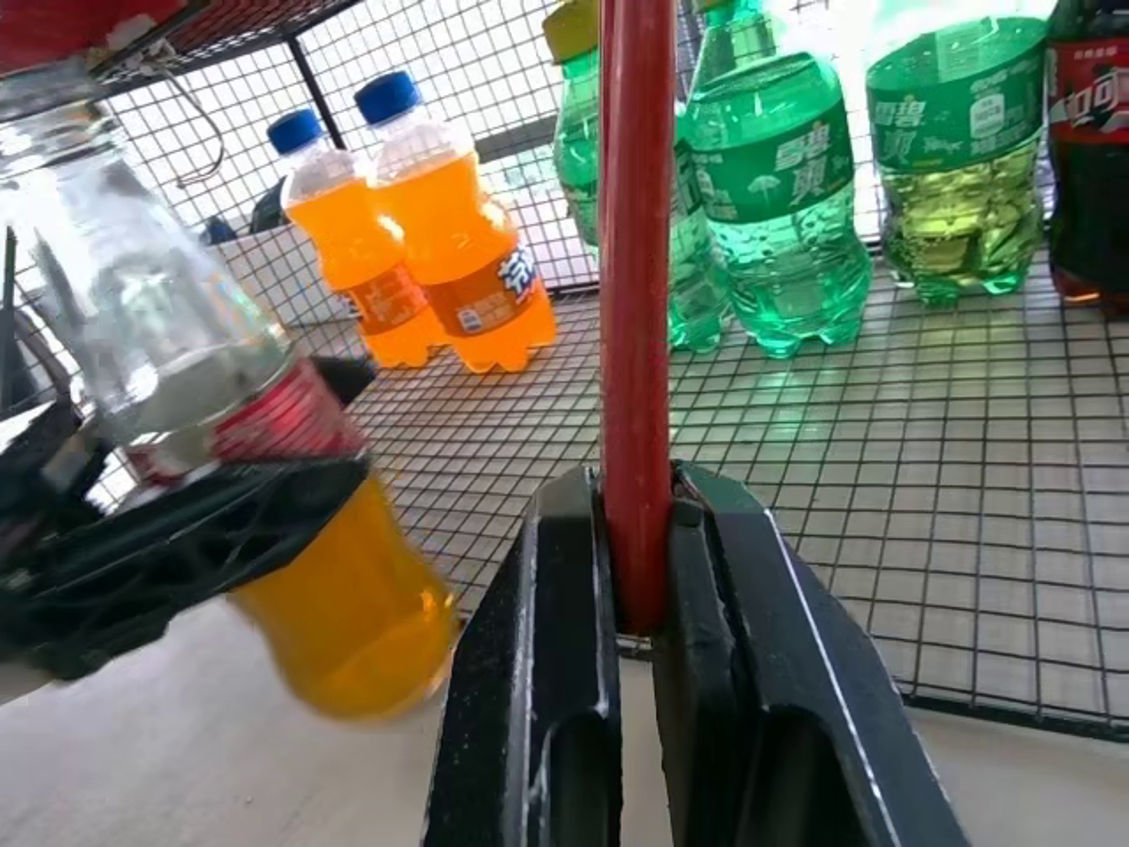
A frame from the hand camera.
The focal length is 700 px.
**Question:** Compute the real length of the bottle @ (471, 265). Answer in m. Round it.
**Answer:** about 0.16 m

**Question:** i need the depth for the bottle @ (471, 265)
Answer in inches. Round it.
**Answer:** about 14 in

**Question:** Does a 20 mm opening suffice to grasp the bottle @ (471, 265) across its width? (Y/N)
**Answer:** N

